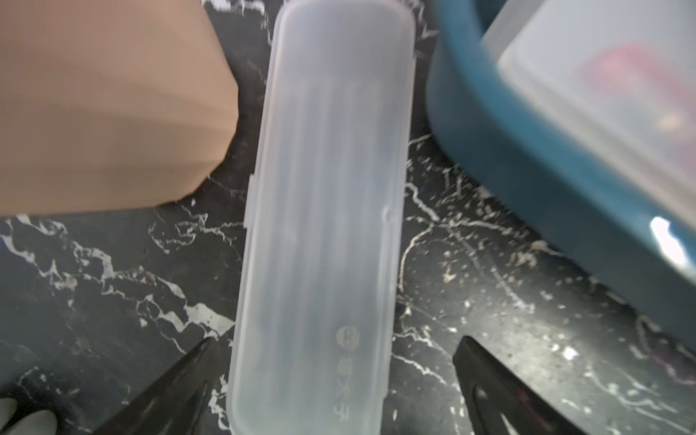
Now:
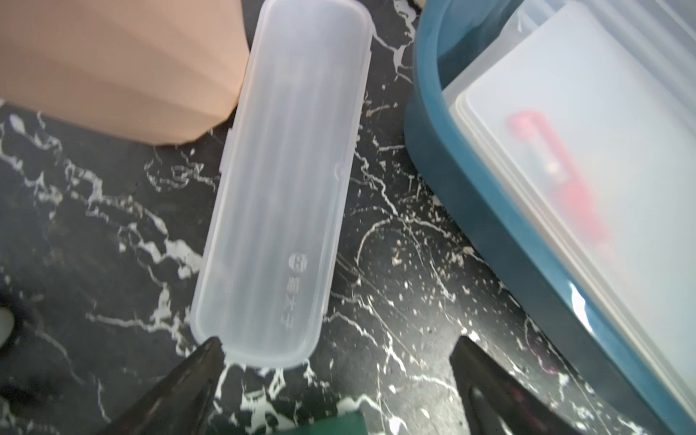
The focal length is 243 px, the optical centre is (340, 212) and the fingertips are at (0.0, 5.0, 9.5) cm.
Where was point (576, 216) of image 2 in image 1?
out of view
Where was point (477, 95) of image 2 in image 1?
[534, 45]
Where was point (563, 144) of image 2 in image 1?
[680, 79]
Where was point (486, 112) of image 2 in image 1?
[549, 66]
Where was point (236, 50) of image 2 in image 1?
[222, 85]
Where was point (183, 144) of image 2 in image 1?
[183, 198]
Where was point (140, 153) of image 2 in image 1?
[142, 218]
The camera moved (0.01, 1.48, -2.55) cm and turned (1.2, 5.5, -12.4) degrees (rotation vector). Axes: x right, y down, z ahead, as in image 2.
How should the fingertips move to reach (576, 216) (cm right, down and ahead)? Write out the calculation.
Same point in image 1: out of view, so can't triangulate
Estimated depth ≈ 10.6 cm
Right of the camera = (x - centre x) · depth / focal length = (576 - 340) · 10.6 / 243 = 10.3 cm
Down from the camera = (y - centre y) · depth / focal length = (216 - 212) · 10.6 / 243 = 0.2 cm
From the fingertips = (right, down, depth) - fingertips = (10.3, 0.2, 10.6) - (0.0, 5.0, 9.5) = (10.3, -4.8, 1.1) cm
If I closed now, would that point be between the fingertips? no
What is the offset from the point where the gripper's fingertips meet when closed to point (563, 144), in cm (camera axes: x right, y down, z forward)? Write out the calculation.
Same point in image 1: (680, 79)
Lens distortion: small
Without the rotation = (680, 79) rotated by (-1.2, -5.5, 12.4) degrees = (634, 165)
Disparity in x = 634 - 563 = 71 px
Pixels from centre = 634 - 340 = 294 px
Depth = (focal length · move right - pixels from centre · move ahead) / disparity = (243 · 0.01 - 294 · (-2.55)) / 71 = (2.43 - (-749.7)) / 71 = 752.13 / 71 = 10.6 cm
Right of the camera ≈ 9.8 cm
Down from the camera ≈ -2.8 cm
From the fingertips = (right, down, depth) - fingertips = (9.8, -2.8, 10.6) - (0.0, 5.0, 9.5) = (9.8, -7.8, 1.1) cm
If I closed now, would that point be between the fingertips? no
